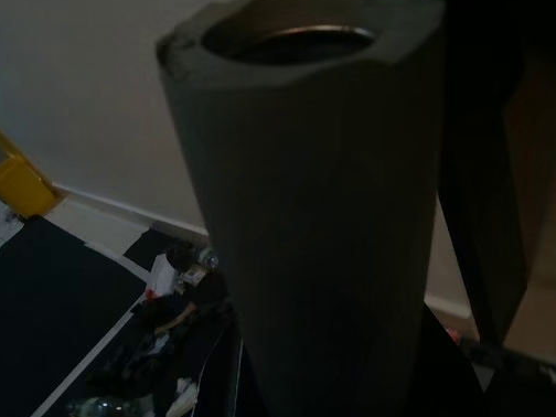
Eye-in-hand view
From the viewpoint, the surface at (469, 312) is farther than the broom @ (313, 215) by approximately 73.5 centimetres.
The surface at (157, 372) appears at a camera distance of 111.1 centimetres.
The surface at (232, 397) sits 6.8 centimetres from the camera.
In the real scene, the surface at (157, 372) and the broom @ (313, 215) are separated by 117.2 centimetres, point to point.
